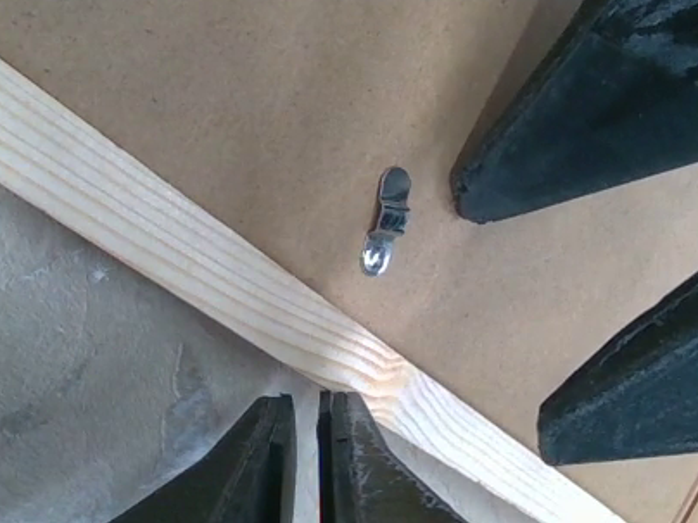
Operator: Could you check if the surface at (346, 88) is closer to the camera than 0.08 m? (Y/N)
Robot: N
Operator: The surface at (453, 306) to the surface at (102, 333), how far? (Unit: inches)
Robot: 3.1
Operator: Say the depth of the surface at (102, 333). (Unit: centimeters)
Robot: 13.5
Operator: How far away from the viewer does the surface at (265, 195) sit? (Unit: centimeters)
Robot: 13.9
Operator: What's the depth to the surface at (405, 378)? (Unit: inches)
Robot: 6.2
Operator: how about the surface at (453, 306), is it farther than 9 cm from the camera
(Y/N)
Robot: Y
